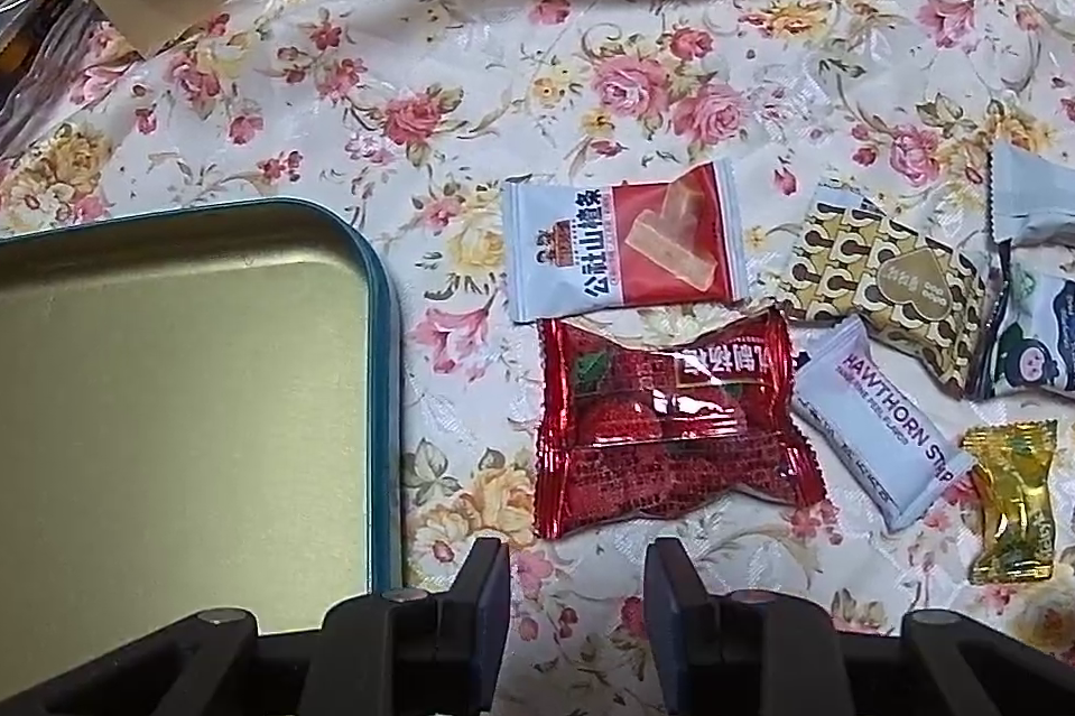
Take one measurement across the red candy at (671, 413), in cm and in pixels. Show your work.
Physical span ≈ 7.4 cm
Edge pixels: (540, 430), (790, 398)
Apparent span = √((790 - 540)² + (430 - 398)²) = 252 px
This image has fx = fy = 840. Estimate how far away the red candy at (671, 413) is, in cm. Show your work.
Distance from the camera = focal length × physical span / apparent span = 840 × 7.4 / 252 = 24.7 cm
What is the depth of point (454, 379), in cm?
27.1
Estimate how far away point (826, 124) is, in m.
0.29
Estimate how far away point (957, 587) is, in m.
0.24
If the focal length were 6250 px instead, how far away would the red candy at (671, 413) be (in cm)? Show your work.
Distance from the camera = focal length × physical span / apparent span = 6250 × 7.4 / 252 = 183.5 cm
